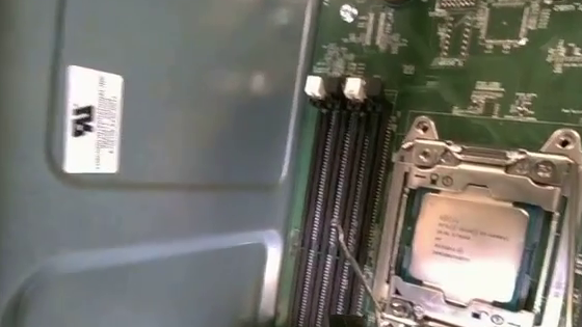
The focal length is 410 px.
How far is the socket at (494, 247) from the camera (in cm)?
16.2
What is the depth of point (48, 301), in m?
0.120
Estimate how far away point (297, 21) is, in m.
0.197
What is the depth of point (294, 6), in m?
0.193
